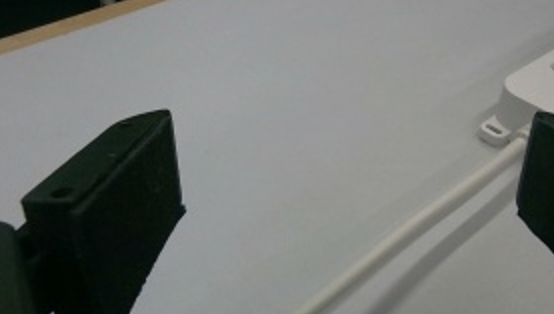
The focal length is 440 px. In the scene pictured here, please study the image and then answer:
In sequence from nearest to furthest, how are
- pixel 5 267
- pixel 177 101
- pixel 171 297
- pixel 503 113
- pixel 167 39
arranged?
pixel 5 267
pixel 171 297
pixel 503 113
pixel 177 101
pixel 167 39

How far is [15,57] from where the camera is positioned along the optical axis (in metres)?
0.445

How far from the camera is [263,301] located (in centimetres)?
20.0

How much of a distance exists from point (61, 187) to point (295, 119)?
23.4 cm

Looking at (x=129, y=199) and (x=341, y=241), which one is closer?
(x=129, y=199)

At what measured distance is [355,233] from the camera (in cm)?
22.0

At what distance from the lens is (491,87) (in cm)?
29.4

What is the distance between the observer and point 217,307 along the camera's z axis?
0.662ft

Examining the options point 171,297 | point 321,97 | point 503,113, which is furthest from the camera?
point 321,97

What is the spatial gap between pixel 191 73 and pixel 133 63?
0.215ft

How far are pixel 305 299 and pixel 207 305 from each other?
0.045 meters

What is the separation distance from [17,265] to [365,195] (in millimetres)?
193

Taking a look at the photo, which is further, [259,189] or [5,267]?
[259,189]

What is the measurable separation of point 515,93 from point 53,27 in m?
0.476

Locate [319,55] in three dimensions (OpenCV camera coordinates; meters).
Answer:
(0.036, -0.086, 0.363)

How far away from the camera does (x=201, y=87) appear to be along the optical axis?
35.2 centimetres

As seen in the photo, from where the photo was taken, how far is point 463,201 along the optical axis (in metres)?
0.201

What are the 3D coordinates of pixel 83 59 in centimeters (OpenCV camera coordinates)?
(-17.9, -9.2, 42.2)

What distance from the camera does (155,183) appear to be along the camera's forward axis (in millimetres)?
92

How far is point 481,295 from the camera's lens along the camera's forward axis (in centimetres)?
18.3

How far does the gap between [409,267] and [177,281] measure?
0.367 ft

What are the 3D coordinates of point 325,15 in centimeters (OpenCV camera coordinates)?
(4.8, -13.9, 42.0)

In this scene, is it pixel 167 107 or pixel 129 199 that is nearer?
pixel 129 199
